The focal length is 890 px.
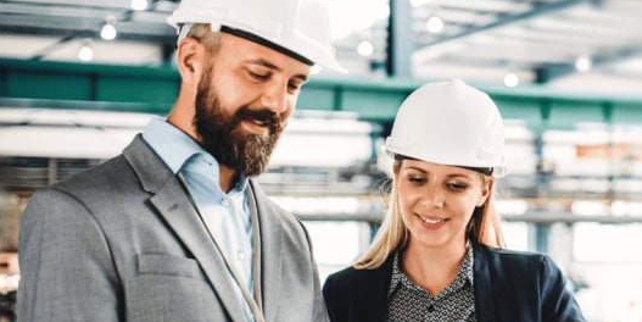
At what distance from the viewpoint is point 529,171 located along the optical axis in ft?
52.3

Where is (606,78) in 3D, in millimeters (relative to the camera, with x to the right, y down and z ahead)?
(5744, -1665, 17708)

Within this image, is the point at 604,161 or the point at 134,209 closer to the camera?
the point at 134,209

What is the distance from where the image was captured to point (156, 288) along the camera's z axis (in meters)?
1.71

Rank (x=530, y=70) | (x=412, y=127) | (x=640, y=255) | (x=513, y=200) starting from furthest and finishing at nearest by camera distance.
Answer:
(x=640, y=255)
(x=530, y=70)
(x=513, y=200)
(x=412, y=127)

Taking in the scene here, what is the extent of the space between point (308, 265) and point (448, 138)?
2.51 ft

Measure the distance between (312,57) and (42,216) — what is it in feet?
2.13

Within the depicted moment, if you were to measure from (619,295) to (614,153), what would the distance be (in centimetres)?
311

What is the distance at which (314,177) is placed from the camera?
1157 cm

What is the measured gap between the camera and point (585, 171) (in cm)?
1674

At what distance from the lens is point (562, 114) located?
23.5 feet

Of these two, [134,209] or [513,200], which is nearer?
[134,209]

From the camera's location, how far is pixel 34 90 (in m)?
6.11

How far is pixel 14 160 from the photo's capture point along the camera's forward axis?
998 cm

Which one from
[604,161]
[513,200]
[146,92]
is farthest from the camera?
[604,161]

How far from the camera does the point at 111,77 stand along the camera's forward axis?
6.16 meters

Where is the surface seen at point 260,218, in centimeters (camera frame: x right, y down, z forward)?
(-14, 13, 206)

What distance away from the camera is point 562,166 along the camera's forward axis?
57.4 feet

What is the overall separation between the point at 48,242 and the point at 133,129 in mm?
13038

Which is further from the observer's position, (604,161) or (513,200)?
(604,161)

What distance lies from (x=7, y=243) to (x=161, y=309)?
6.34m

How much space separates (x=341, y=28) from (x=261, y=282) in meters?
11.0

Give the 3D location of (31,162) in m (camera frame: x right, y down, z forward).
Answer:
(-3.44, 0.03, 10.93)
